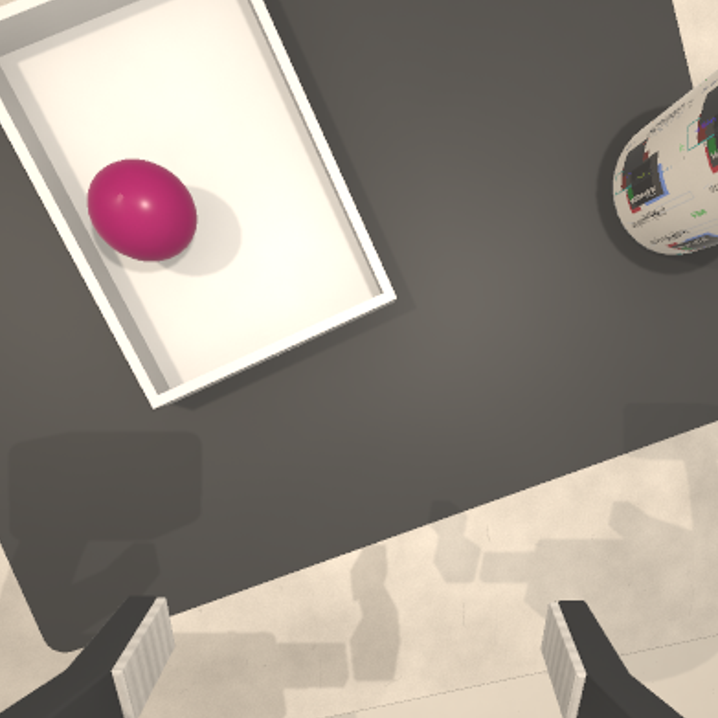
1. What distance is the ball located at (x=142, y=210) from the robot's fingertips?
17 cm
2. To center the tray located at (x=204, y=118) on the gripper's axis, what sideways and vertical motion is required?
left by 8 cm, up by 12 cm
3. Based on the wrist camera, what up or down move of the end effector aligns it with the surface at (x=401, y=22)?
up by 16 cm
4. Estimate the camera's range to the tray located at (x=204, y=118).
22 cm
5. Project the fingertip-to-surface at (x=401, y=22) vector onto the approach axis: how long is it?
19 cm
